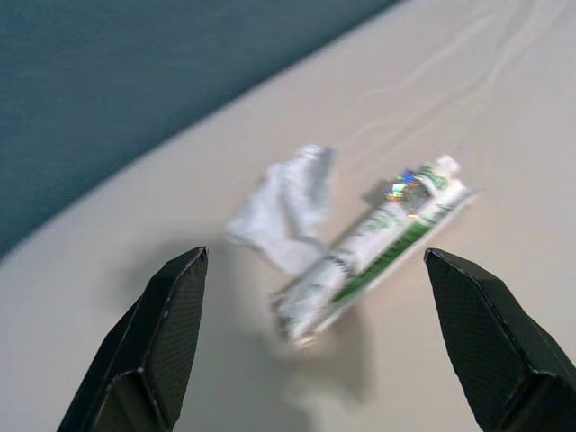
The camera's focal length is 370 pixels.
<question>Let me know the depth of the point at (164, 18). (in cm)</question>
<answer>24 cm.</answer>
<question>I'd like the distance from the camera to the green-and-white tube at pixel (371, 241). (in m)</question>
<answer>0.21 m.</answer>
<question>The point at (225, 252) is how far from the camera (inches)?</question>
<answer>9 in.</answer>
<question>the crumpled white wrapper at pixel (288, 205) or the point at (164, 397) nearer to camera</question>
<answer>The point at (164, 397).</answer>
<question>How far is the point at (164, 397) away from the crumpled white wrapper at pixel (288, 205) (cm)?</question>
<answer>18 cm.</answer>
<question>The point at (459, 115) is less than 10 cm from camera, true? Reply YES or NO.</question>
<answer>NO.</answer>
